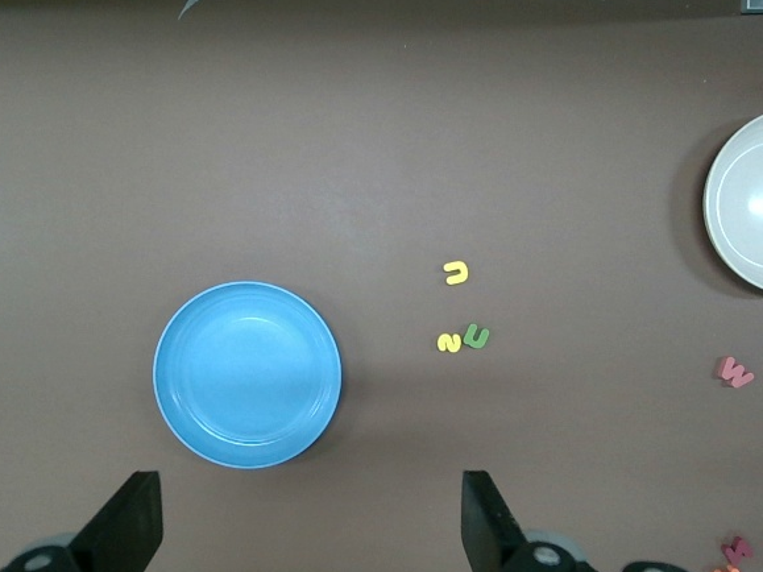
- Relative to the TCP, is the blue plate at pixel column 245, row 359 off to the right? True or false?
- false
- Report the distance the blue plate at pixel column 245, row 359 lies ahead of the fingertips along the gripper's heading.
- 38.9 centimeters forward.
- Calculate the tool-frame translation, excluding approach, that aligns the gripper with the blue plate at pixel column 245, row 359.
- 9.9 centimeters left, 4.8 centimeters down.
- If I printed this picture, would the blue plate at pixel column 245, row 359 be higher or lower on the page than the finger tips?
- Higher.
